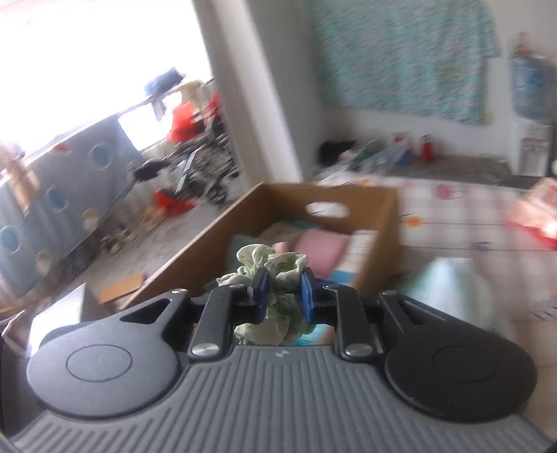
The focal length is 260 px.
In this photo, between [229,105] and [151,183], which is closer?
[229,105]

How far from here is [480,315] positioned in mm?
204

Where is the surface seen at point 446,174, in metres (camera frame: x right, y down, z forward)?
(1.039, -0.254, 1.424)

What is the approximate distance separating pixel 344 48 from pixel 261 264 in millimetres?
1972

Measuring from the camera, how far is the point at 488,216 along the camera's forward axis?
0.427 m

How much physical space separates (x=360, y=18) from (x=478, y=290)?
1.895 meters

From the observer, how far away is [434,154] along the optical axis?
1.656 m

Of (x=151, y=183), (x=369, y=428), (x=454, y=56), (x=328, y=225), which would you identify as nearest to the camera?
(x=369, y=428)

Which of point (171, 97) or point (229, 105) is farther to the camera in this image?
point (171, 97)

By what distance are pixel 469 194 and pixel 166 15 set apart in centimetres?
311.9

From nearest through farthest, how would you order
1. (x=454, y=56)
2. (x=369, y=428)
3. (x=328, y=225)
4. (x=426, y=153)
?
(x=369, y=428) < (x=328, y=225) < (x=454, y=56) < (x=426, y=153)

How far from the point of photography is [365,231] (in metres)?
0.463

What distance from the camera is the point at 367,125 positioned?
1.876 meters

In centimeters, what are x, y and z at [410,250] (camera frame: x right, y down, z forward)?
(23.5, 6.7, 44.1)

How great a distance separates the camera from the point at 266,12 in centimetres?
136.2

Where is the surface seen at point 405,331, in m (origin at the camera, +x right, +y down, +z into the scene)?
(0.034, 0.033, 0.062)

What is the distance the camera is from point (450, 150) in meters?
1.591

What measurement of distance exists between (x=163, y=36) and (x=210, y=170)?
170.2cm

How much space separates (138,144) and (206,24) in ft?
4.641

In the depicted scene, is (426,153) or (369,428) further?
(426,153)

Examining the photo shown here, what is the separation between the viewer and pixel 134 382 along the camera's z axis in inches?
1.61

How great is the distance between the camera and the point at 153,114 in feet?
7.519

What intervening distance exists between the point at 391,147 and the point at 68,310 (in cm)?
206.2
